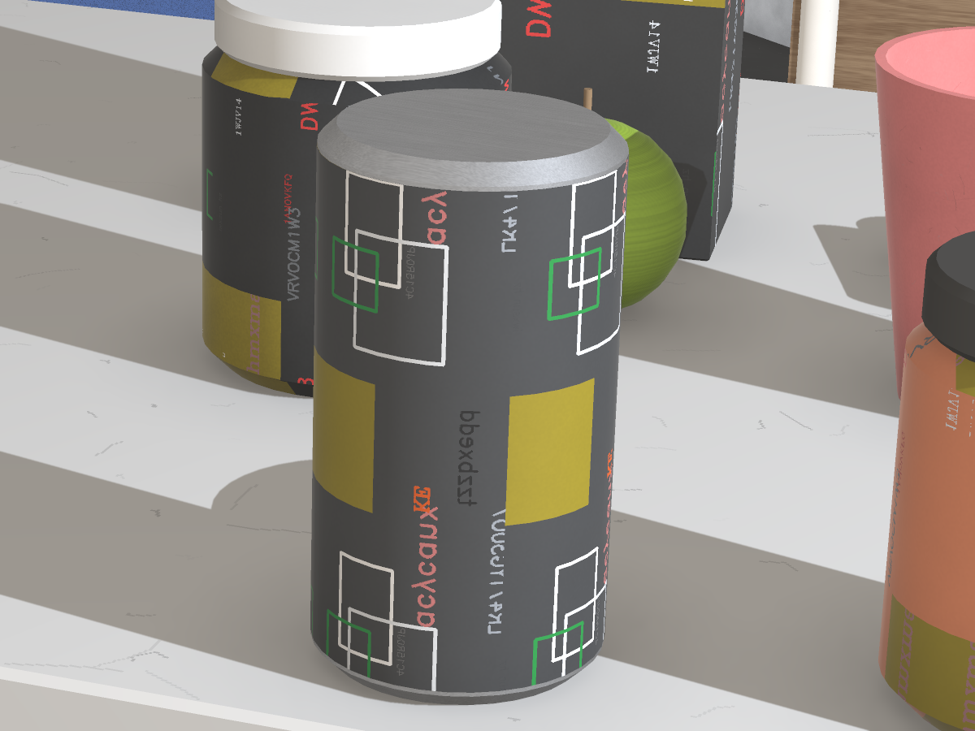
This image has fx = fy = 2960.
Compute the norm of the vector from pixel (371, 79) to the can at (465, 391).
0.189m
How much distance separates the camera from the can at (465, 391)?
0.611m
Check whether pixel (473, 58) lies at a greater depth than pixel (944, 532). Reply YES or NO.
YES
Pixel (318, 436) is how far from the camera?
0.639m
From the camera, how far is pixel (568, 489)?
0.628m
